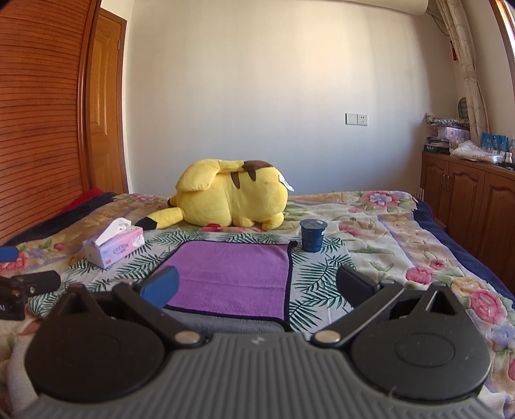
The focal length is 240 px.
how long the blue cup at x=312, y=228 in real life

8.0 centimetres.

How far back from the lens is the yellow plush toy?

76.3 centimetres.

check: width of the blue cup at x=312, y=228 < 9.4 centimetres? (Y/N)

Y.

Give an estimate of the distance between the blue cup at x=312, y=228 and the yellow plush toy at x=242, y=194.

29.8 centimetres.

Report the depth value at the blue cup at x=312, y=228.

54.4 centimetres.

